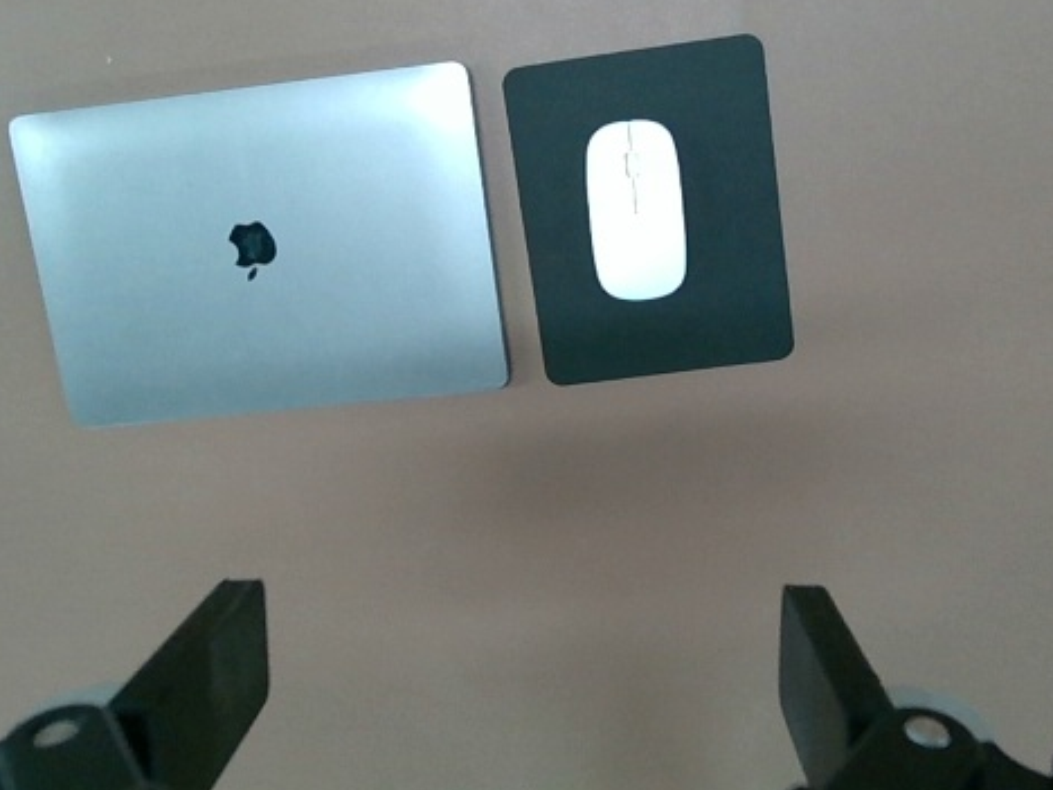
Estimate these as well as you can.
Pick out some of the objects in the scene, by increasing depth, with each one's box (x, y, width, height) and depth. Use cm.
1. white computer mouse: [585, 119, 101, 183], 55.8 cm
2. silver laptop: [9, 63, 499, 362], 56.4 cm
3. black mouse pad: [504, 36, 290, 349], 56.7 cm

